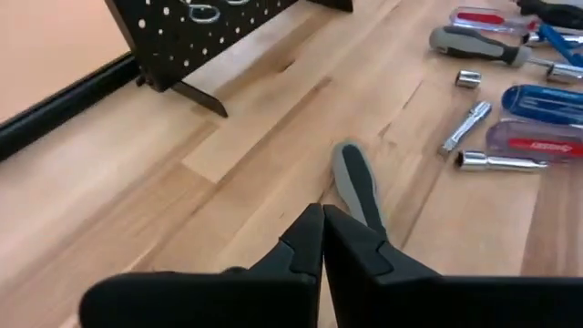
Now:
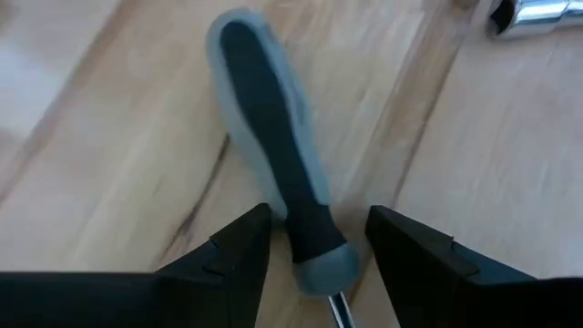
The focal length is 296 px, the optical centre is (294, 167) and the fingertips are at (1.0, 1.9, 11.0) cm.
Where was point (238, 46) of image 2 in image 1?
[350, 154]
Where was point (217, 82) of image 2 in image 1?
[336, 166]
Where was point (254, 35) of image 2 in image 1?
[358, 151]
